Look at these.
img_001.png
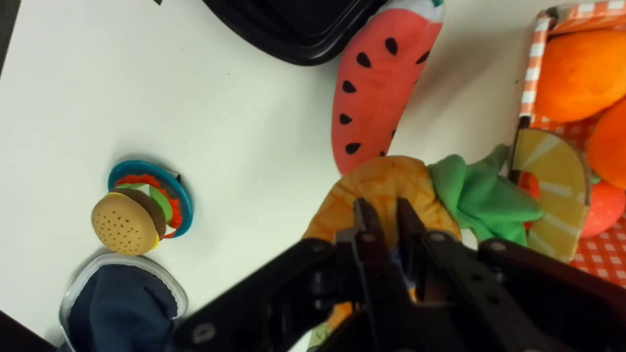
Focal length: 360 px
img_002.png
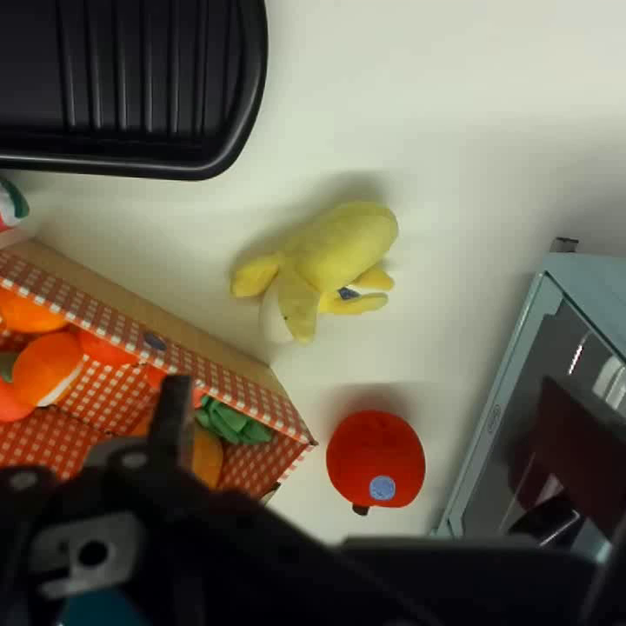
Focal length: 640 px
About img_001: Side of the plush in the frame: right.
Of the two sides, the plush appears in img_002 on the left.
